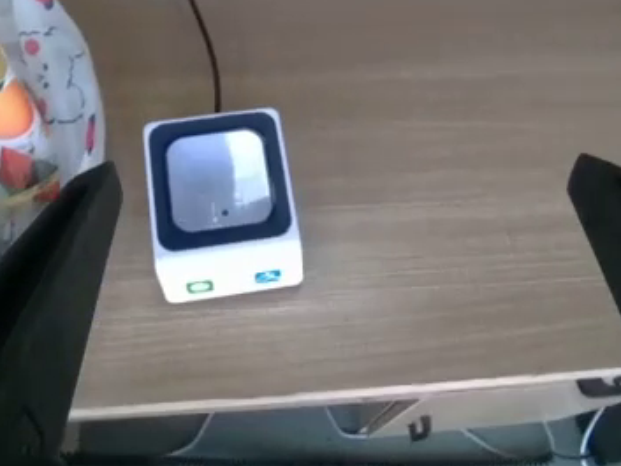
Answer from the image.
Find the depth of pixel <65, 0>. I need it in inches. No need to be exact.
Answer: about 20 inches
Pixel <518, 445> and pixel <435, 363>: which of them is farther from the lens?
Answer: pixel <518, 445>
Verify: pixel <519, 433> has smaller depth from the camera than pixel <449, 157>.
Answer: no
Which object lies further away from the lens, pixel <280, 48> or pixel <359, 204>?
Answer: pixel <280, 48>
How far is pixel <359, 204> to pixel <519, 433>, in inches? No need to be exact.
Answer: about 33 inches
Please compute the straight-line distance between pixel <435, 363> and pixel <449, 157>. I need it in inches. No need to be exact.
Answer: about 7 inches
